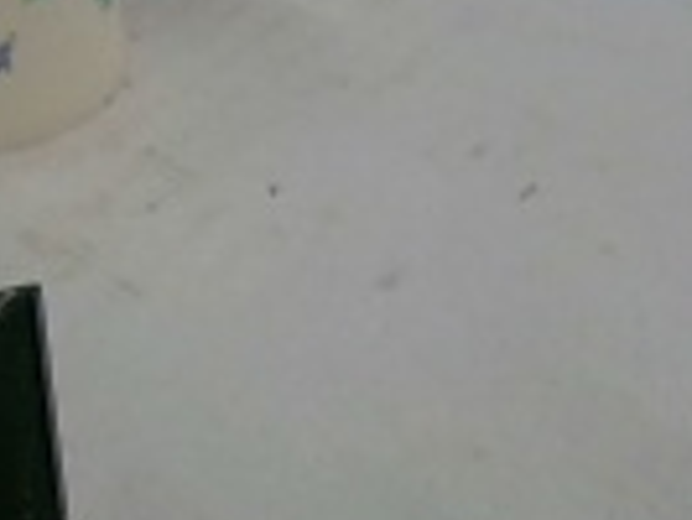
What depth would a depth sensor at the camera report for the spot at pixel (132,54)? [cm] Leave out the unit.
23.9
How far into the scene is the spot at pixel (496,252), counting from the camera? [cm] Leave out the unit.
18.6
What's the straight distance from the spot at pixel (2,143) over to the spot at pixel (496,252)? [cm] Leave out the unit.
9.5
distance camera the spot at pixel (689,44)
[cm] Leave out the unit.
23.1
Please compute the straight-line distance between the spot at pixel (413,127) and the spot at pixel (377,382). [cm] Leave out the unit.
6.5
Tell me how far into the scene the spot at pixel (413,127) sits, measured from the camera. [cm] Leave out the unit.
21.4
